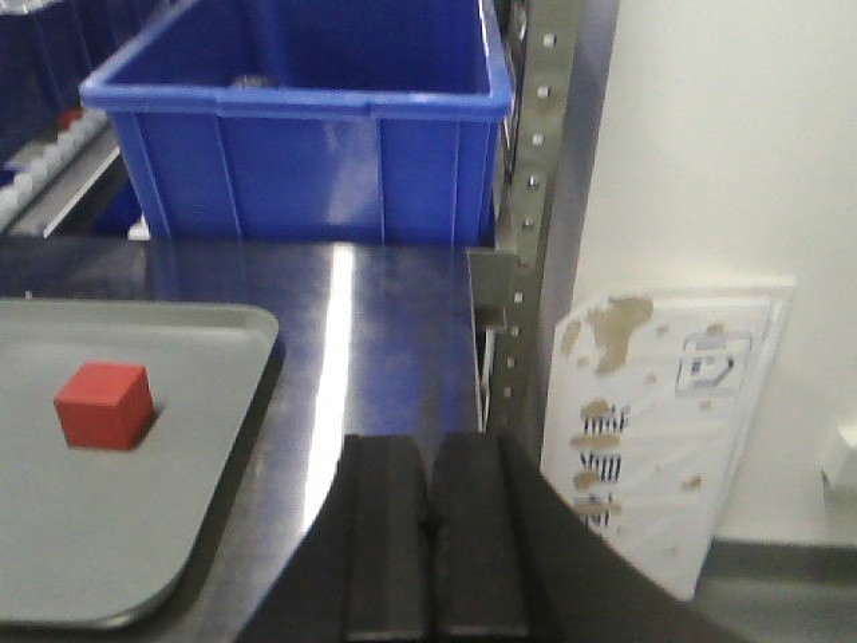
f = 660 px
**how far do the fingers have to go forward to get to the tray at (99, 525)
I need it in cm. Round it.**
Looks like 17 cm.

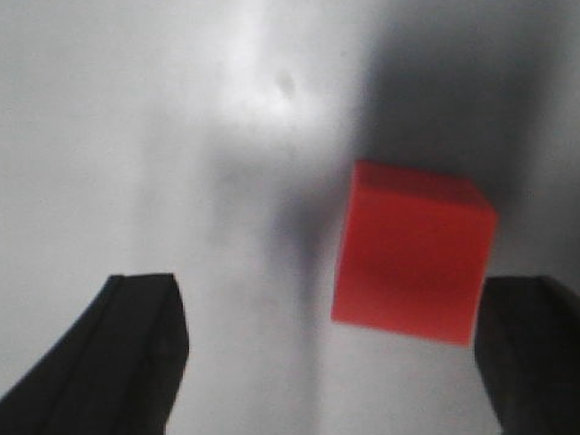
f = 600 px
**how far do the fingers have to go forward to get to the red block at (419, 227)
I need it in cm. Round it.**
Looks like 3 cm.

